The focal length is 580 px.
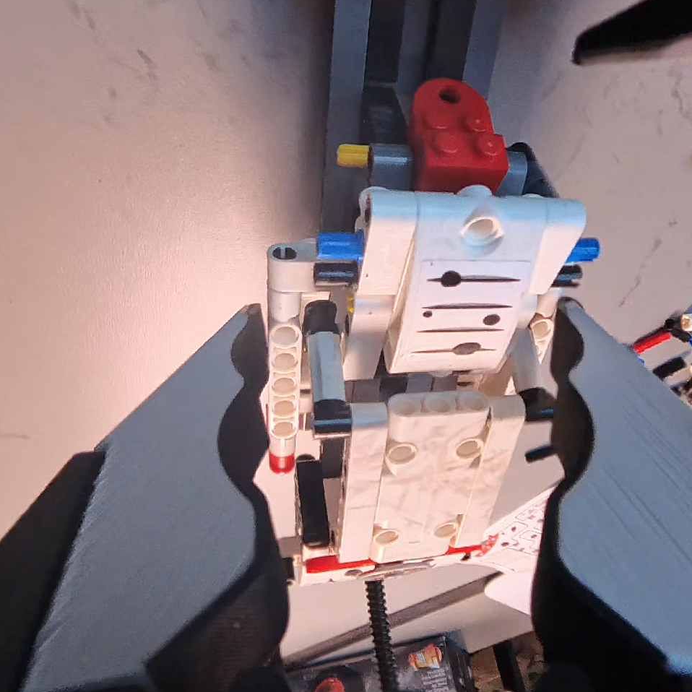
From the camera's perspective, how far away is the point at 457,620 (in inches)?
18.93

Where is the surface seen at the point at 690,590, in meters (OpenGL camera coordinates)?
(0.041, -0.029, -0.063)

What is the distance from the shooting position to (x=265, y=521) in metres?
0.08

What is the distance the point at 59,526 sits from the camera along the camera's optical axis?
81 mm

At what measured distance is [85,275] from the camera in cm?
18.7

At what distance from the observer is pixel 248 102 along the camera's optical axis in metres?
0.15

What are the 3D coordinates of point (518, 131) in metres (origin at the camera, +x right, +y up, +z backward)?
(0.051, 0.062, -0.165)

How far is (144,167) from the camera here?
0.16m

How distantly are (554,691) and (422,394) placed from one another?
0.245 ft

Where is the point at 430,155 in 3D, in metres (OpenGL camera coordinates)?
(0.017, 0.035, -0.108)

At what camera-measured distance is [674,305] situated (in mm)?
226

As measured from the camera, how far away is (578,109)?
6.38 inches

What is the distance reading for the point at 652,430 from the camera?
88mm
